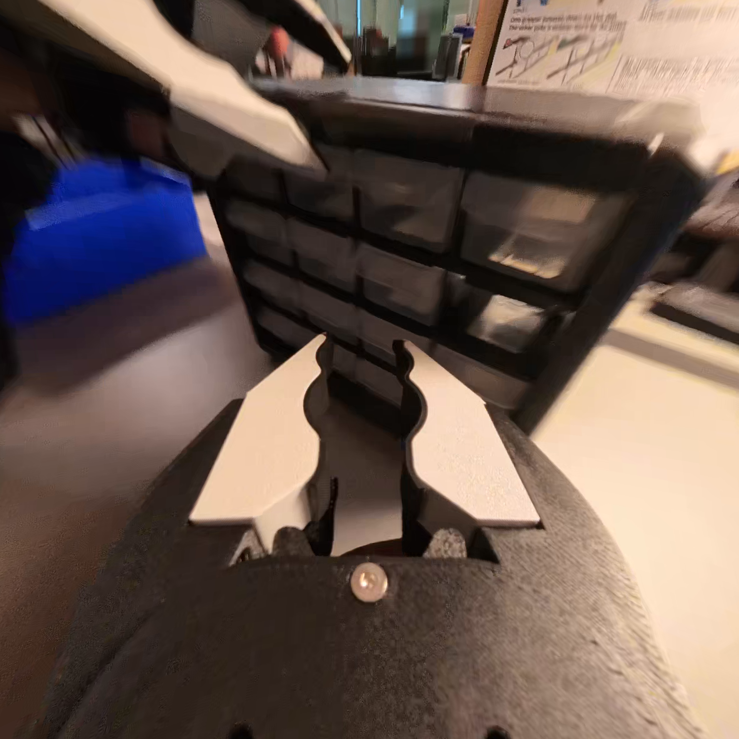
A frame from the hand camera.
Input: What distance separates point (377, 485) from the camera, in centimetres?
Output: 23.8 centimetres.
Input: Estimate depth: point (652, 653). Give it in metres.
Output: 0.047 metres.
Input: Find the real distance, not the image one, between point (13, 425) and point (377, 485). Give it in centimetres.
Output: 32.5 centimetres.
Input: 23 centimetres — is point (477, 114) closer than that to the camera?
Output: Yes.
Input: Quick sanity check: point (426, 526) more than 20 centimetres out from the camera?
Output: No.
